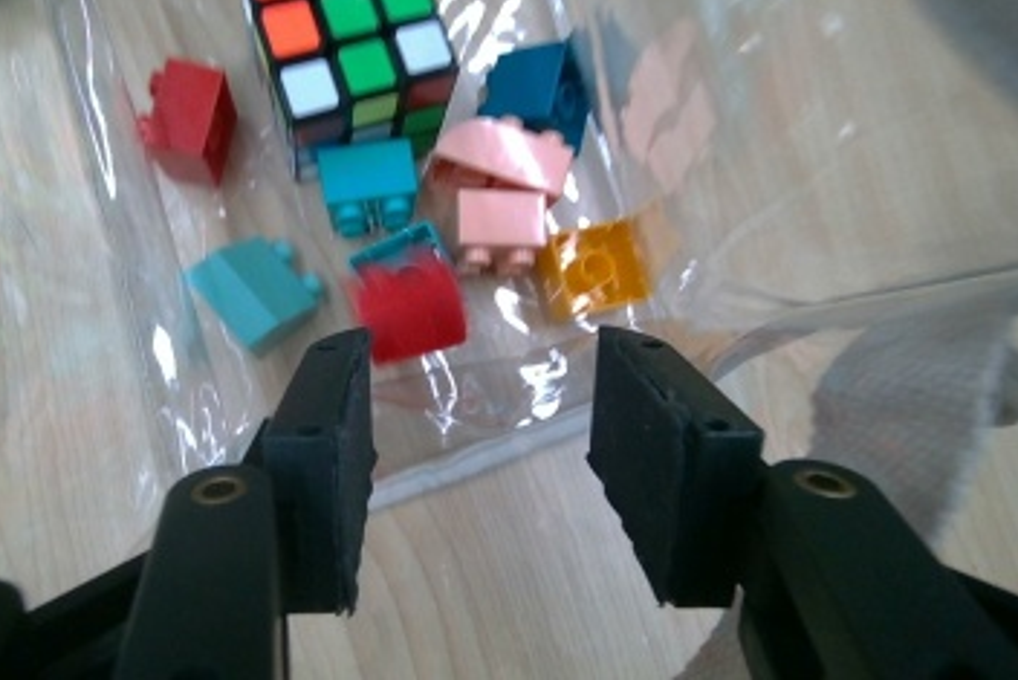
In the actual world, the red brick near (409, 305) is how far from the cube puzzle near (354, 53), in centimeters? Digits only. 7.8
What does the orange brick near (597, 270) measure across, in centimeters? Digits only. 3.9
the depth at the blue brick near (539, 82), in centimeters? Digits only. 22.9
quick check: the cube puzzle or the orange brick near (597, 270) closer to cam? cube puzzle
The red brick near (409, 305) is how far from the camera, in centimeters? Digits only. 20.3
